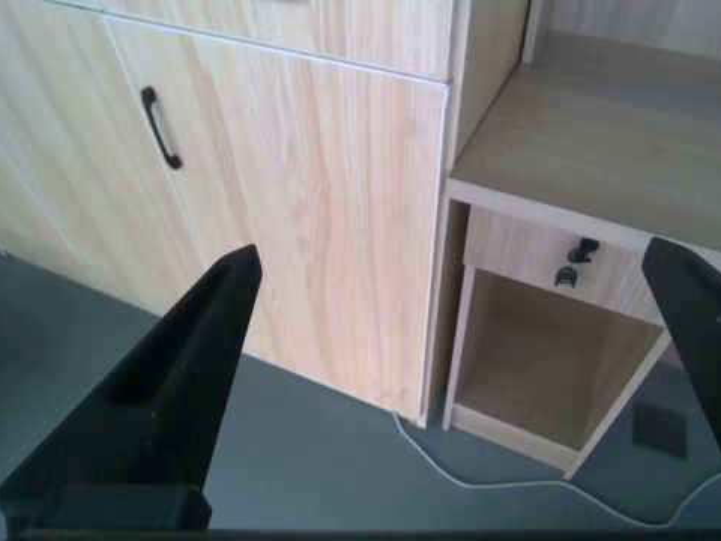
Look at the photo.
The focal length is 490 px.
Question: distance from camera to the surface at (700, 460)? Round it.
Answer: 95 cm

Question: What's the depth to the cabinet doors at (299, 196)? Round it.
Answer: 67 cm

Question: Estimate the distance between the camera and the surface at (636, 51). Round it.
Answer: 71 cm

